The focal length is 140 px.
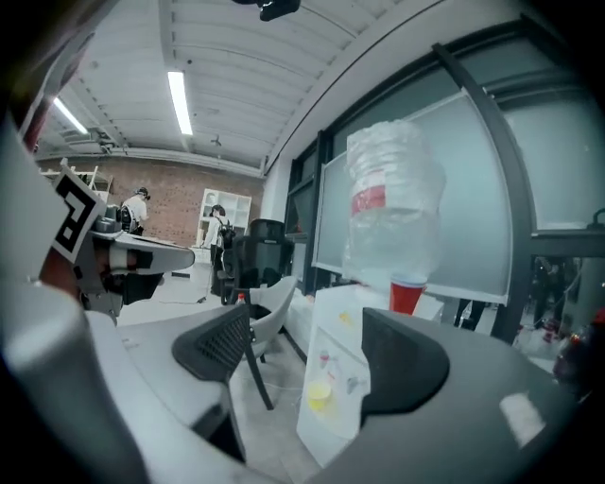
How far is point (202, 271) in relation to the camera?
7.169ft

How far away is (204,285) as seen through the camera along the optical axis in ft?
7.213

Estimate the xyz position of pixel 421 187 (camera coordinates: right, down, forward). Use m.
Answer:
(0.257, -0.115, 0.257)

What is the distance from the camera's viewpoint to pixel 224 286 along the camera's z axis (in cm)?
115.8

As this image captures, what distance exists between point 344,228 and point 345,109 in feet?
4.607

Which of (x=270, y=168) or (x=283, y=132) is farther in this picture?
(x=270, y=168)

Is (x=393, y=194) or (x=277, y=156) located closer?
(x=393, y=194)

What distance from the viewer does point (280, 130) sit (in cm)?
203.8

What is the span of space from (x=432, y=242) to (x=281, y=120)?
2492mm

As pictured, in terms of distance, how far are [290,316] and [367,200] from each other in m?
1.304

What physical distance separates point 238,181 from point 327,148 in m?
2.245

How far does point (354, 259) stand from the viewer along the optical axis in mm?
376

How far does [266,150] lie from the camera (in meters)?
2.596

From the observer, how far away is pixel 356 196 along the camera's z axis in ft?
1.249

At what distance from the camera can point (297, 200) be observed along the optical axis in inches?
93.47

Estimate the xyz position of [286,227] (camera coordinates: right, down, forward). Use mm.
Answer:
(-319, -205, 2411)

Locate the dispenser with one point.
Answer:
[332,373]

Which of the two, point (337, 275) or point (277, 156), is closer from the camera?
point (337, 275)
